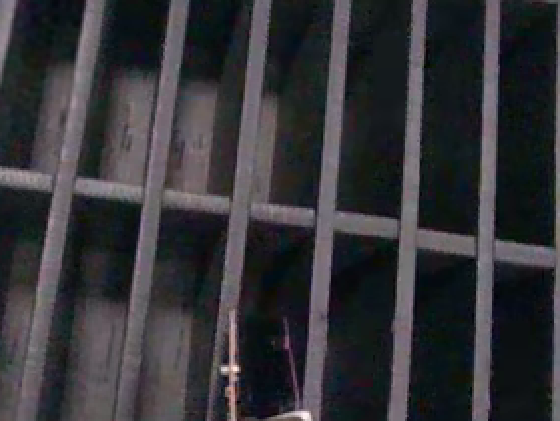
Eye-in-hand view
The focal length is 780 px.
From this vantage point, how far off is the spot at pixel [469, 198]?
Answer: 40.3 centimetres
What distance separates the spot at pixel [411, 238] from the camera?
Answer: 37.8 centimetres
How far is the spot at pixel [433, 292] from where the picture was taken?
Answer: 42.0 centimetres
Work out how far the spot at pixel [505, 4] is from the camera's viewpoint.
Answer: 42.8 centimetres
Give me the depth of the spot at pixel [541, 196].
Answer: 41.5 centimetres
